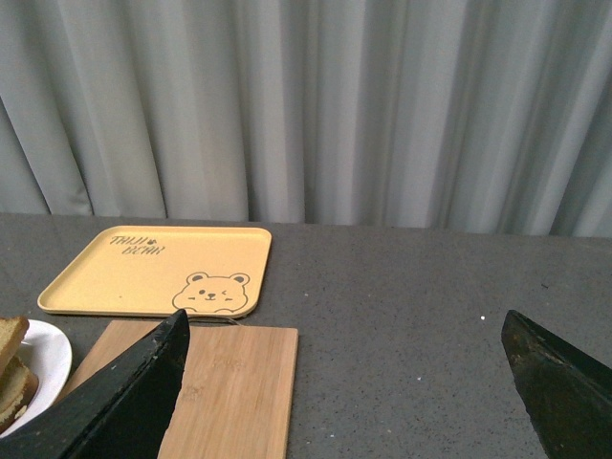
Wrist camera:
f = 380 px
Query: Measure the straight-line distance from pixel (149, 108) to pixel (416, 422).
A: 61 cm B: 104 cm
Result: A: 61 cm
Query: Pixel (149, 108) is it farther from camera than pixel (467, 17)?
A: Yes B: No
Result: A: Yes
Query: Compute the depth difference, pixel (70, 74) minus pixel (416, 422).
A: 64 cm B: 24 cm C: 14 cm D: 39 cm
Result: B: 24 cm
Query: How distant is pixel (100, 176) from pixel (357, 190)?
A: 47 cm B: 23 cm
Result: A: 47 cm
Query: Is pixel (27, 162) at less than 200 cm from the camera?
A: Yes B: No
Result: A: Yes
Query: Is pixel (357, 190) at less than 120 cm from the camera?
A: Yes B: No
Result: A: Yes
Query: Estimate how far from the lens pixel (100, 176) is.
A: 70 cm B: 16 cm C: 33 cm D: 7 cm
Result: A: 70 cm
